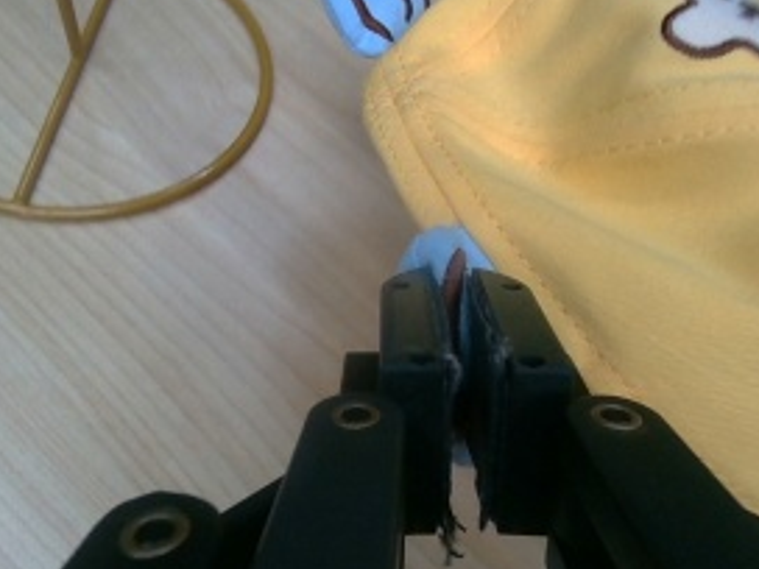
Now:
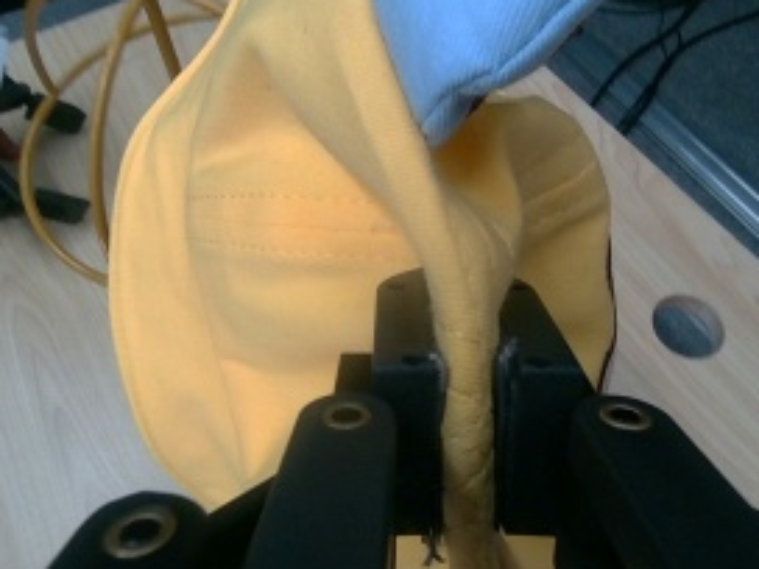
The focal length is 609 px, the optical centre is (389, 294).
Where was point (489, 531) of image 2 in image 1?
moved
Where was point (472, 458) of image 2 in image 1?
moved
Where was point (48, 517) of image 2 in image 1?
out of view
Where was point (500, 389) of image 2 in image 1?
on the gripper
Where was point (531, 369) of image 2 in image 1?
on the gripper
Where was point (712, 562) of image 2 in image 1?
on the gripper
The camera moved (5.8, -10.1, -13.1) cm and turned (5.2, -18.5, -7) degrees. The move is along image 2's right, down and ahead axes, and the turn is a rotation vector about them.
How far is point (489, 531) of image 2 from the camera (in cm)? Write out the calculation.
In image 1: it moved, so can't triangulate
Depth ≈ 8.8 cm
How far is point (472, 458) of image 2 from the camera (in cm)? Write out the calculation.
In image 1: it moved, so can't triangulate
Depth ≈ 8.6 cm
